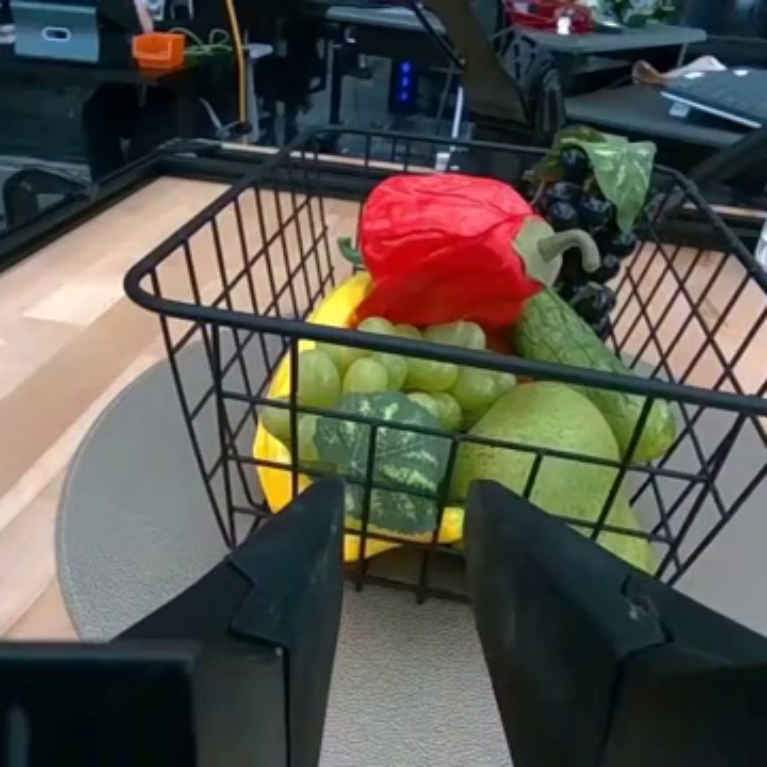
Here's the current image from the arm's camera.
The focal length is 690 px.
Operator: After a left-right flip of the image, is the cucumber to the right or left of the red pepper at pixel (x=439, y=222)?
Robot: left
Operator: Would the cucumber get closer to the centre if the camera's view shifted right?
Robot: yes
